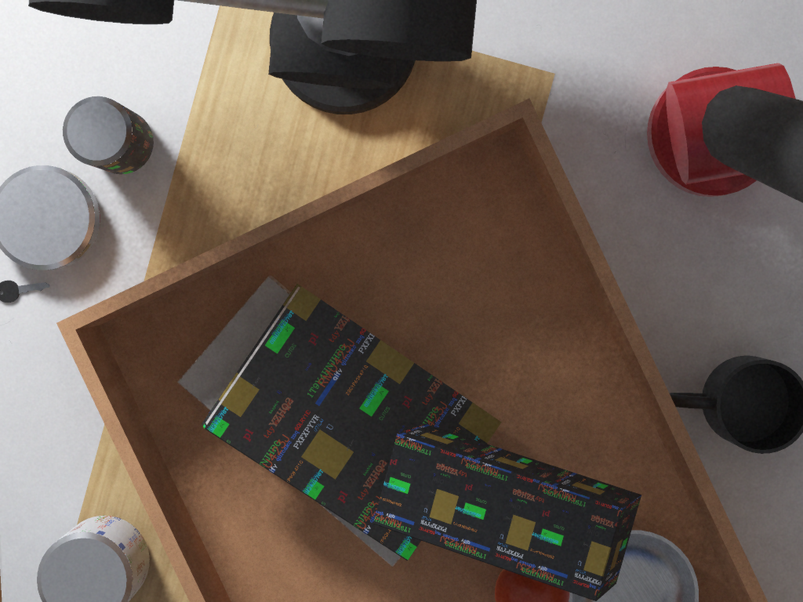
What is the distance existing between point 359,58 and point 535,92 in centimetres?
26.3

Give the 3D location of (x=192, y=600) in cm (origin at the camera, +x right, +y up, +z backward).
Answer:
(-16.0, -22.9, -148.8)

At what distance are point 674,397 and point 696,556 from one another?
0.148 meters

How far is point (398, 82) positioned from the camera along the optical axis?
1.569 m

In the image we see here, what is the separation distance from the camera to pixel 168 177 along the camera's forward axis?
1.604 metres

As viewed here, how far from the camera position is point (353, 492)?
1.532 m

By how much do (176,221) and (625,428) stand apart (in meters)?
0.408

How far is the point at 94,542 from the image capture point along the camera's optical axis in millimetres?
1498

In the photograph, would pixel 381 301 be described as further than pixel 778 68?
Yes

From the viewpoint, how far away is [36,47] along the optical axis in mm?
1602

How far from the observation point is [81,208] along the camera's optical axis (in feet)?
5.148

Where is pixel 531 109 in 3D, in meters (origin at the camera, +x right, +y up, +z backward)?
(0.099, 0.146, -1.482)

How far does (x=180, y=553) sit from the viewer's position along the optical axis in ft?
4.882

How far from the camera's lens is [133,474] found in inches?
58.54

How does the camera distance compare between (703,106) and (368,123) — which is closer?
(703,106)

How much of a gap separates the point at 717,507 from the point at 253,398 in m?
0.367
